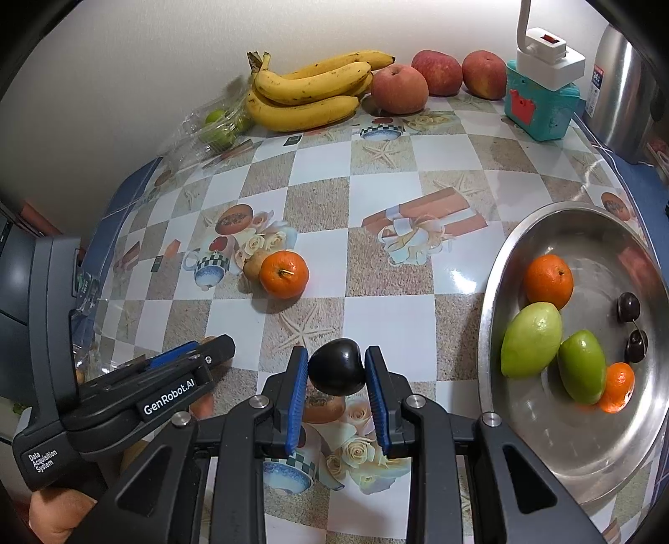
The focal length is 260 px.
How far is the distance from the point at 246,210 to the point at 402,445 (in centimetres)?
26.8

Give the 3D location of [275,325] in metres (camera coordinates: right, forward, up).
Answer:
(-0.047, 0.203, -0.031)

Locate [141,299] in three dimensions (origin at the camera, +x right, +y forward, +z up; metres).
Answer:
(-0.259, 0.275, -0.016)

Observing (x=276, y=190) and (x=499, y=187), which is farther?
(x=276, y=190)

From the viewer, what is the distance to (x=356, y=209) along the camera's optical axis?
0.221 metres

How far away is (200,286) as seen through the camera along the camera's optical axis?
246 millimetres

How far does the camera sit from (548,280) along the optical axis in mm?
124

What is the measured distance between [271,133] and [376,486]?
43.1cm

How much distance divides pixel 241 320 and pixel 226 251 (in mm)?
82

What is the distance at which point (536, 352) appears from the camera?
4.39 inches

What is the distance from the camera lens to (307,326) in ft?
0.640

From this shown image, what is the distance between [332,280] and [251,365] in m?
0.096

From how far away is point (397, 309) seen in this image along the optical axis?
0.180 m

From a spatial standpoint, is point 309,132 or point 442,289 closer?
point 442,289

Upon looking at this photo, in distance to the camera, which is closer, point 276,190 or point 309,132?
point 276,190

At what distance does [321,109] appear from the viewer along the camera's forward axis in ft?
0.879

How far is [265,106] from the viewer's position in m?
0.288

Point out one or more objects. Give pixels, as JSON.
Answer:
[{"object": "steel canister", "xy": [623, 83]}]
